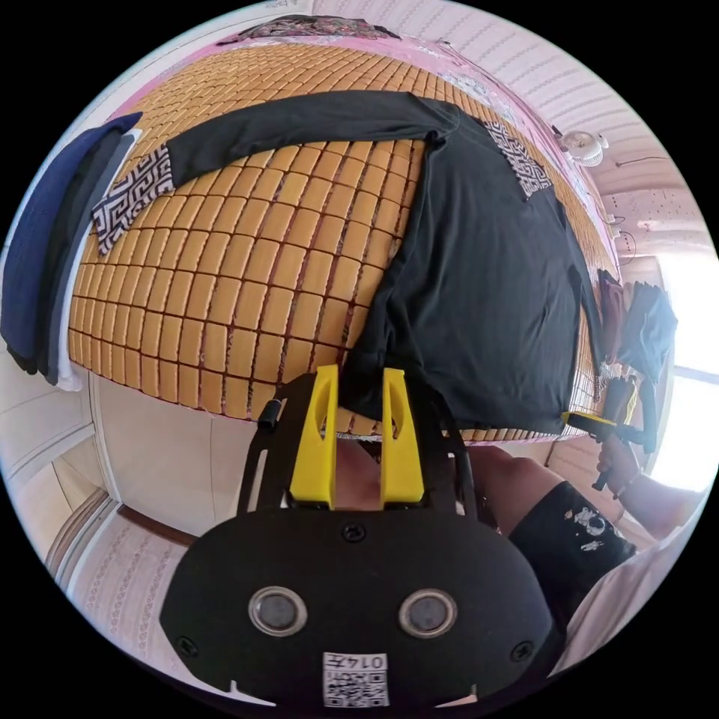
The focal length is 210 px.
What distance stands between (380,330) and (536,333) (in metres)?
0.26

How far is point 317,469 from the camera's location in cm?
6.6

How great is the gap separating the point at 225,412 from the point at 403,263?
208mm

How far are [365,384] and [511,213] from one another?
33.7 centimetres

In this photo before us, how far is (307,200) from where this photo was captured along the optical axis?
153mm

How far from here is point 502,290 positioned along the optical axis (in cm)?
22.2

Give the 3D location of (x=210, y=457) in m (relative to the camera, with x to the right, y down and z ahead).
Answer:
(-0.561, 0.340, 0.607)

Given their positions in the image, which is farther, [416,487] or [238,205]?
[238,205]

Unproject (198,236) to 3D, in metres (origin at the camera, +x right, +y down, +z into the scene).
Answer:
(-0.145, -0.114, 0.130)

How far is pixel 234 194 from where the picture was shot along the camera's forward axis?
0.435ft

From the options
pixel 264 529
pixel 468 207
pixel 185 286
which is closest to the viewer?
pixel 264 529

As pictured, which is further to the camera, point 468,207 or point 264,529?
point 468,207

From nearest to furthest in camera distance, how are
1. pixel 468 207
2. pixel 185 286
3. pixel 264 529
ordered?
pixel 264 529, pixel 185 286, pixel 468 207

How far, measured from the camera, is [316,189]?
0.15 m

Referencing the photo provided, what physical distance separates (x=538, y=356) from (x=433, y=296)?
8.56 inches

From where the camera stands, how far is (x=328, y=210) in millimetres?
161

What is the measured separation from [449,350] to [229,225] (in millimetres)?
240

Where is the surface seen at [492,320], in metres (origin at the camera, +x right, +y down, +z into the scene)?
(0.153, -0.053, 0.220)

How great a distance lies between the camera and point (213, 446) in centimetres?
60.7

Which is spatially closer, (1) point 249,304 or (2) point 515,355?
(1) point 249,304

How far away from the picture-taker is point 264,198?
142 mm

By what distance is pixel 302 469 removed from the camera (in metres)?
0.07

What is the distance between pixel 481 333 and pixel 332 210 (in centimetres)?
20.2
